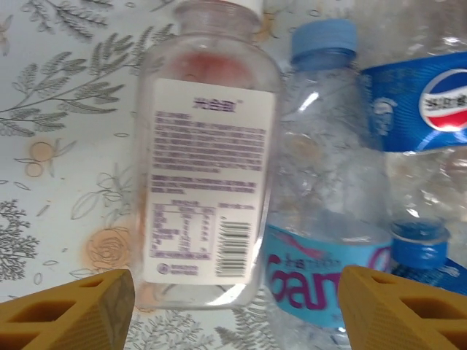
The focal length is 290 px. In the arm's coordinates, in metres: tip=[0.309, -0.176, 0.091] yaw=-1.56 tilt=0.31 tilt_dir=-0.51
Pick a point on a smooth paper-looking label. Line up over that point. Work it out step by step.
Smooth paper-looking label: pixel (211, 129)
Where the gripper would land: (221, 233)
Gap right in the image ≈ -0.003 m
Gap up in the image ≈ 0.048 m
Image right, in the arm's axes = (cos(yaw), sin(yaw)) = (cos(-1.56), sin(-1.56)) = (0.011, -1.000)
Image up, in the arm's axes = (-sin(yaw), cos(yaw)) = (1.000, 0.011)
Move = gap right × image right + gap up × image up = -0.003 × (0.011, -1.000) + 0.048 × (1.000, 0.011) = (0.048, 0.004) m
New position = tip + move = (0.309, -0.176) + (0.048, 0.004) = (0.357, -0.172) m
Distance to move = √(0.048² + 0.004²) = 0.048 m
Lined up before the move (within 0.02 m)? 0.048 ≥ 0.02, so no
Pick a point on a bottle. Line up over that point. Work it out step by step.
Bottle: pixel (209, 89)
Where the gripper would land: (221, 233)
Gap right in the image ≈ -0.003 m
Gap up in the image ≈ 0.065 m
Image right, in the arm's axes = (cos(yaw), sin(yaw)) = (cos(-1.56), sin(-1.56)) = (0.011, -1.000)
Image up, in the arm's axes = (-sin(yaw), cos(yaw)) = (1.000, 0.011)
Move = gap right × image right + gap up × image up = -0.003 × (0.011, -1.000) + 0.065 × (1.000, 0.011) = (0.065, 0.004) m
New position = tip + move = (0.309, -0.176) + (0.065, 0.004) = (0.374, -0.172) m
Distance to move = √(0.065² + 0.004²) = 0.065 m
Lined up before the move (within 0.02 m)? 0.065 ≥ 0.02, so no
